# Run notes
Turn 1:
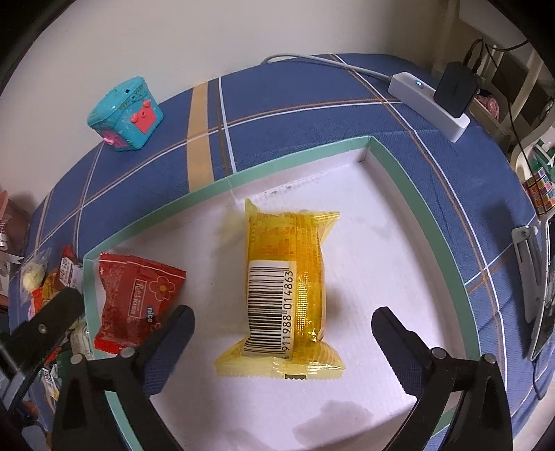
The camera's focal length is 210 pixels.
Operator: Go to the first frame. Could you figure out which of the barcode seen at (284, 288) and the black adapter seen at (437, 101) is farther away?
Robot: the black adapter
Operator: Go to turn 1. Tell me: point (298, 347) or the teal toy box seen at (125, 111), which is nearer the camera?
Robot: point (298, 347)
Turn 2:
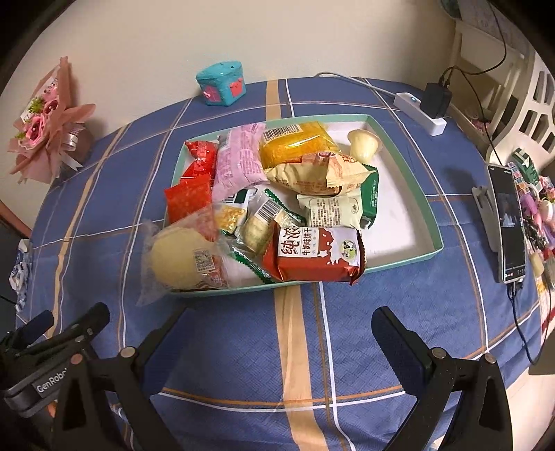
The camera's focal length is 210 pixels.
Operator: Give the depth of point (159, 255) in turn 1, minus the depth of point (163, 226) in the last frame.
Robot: -7.6 centimetres
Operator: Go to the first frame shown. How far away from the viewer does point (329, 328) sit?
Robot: about 13.8 centimetres
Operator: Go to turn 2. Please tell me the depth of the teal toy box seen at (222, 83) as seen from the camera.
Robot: about 31.2 centimetres
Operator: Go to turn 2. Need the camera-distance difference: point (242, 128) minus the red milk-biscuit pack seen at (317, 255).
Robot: about 5.6 centimetres
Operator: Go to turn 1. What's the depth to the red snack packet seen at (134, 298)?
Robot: about 11.8 centimetres
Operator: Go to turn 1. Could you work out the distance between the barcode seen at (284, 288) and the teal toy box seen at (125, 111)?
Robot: about 27.7 centimetres
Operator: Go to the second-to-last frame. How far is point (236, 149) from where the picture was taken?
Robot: about 19.1 centimetres
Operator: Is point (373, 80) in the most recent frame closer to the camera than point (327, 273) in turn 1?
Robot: no
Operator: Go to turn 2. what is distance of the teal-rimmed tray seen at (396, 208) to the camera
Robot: about 22.4 centimetres
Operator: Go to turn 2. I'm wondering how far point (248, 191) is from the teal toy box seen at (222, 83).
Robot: about 28.0 centimetres
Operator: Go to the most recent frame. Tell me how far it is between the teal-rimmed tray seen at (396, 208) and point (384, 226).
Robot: about 3.3 centimetres
